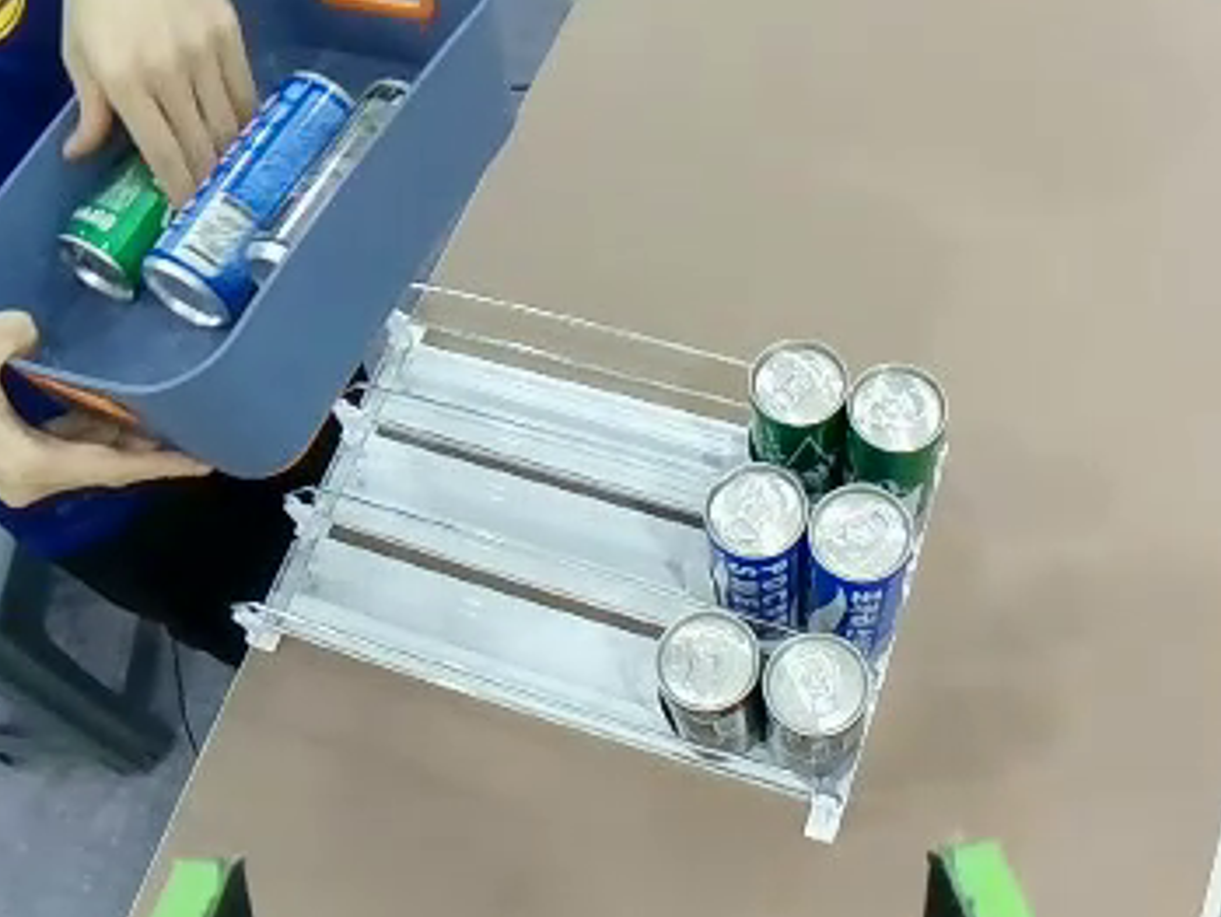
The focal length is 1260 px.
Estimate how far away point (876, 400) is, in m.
0.631
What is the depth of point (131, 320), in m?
0.616
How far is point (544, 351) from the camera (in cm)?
83.7
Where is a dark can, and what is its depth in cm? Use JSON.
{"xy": [792, 376], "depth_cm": 64.7}
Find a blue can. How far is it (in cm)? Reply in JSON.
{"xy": [194, 271], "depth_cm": 56.9}
